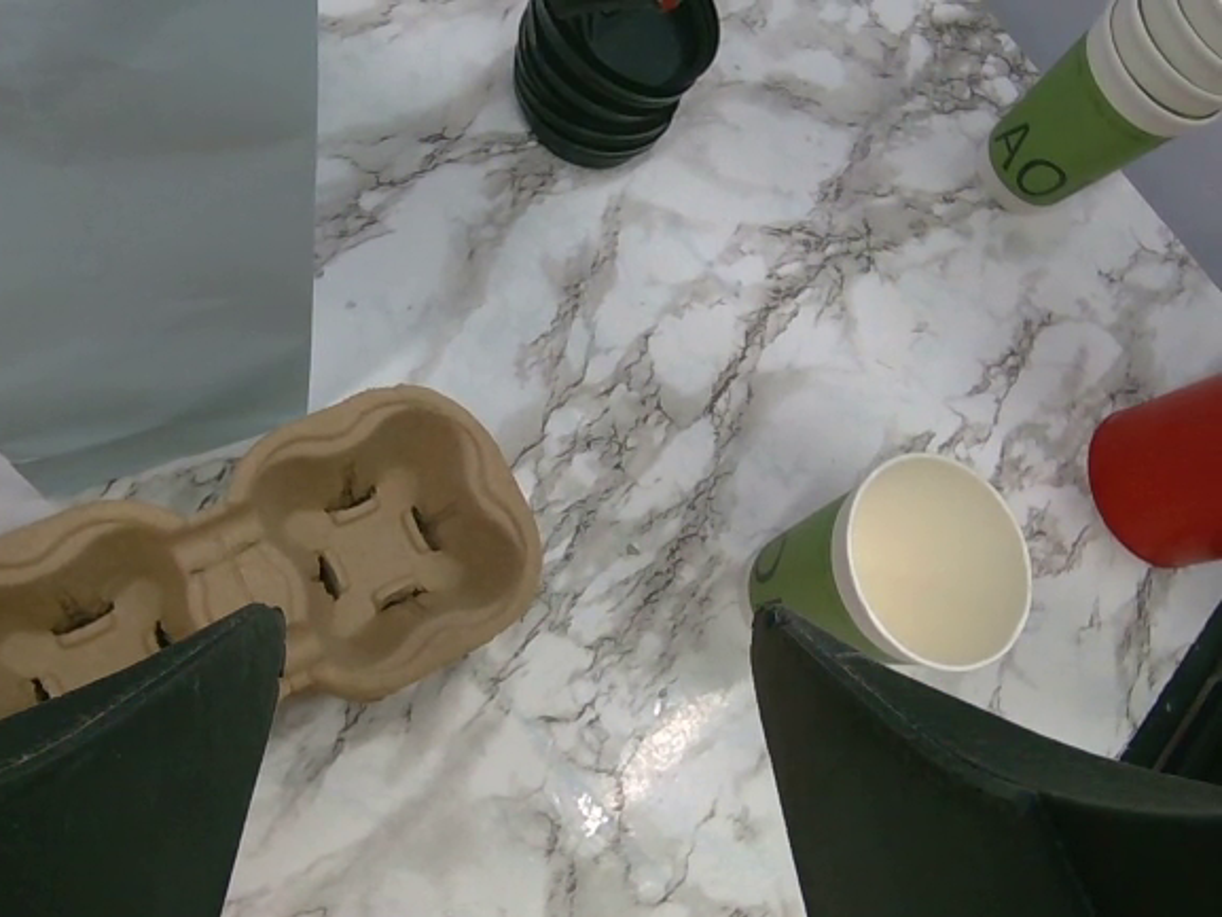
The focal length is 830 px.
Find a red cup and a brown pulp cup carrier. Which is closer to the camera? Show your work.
Red cup: at (1159, 450), depth ≈ 47.4 cm
Brown pulp cup carrier: at (378, 519), depth ≈ 34.7 cm
Depths: 34.7 < 47.4
Closer: brown pulp cup carrier
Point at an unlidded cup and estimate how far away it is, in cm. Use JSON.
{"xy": [909, 566], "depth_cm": 33.1}
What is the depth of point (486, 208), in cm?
43.3
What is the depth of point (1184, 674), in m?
0.50
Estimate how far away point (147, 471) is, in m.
0.35
